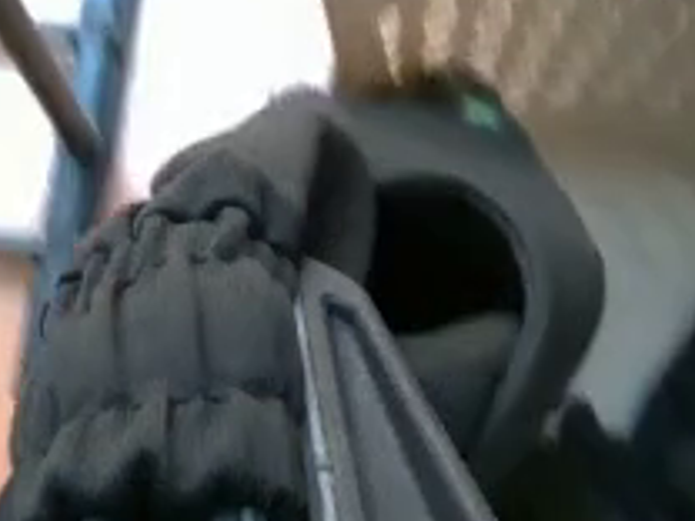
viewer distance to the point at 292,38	87.6 centimetres
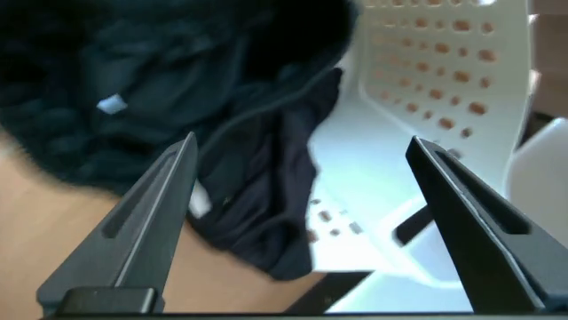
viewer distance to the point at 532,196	72.8 centimetres
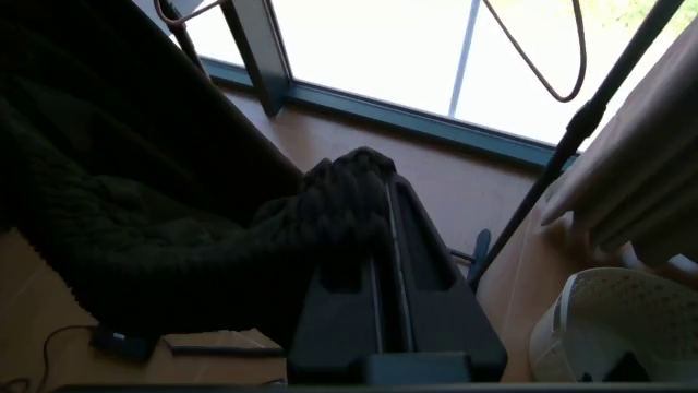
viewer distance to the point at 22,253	146.1 centimetres
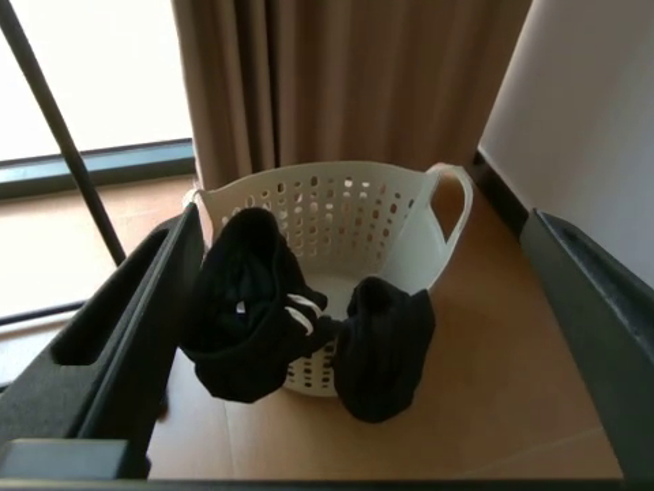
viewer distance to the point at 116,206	128.8 centimetres
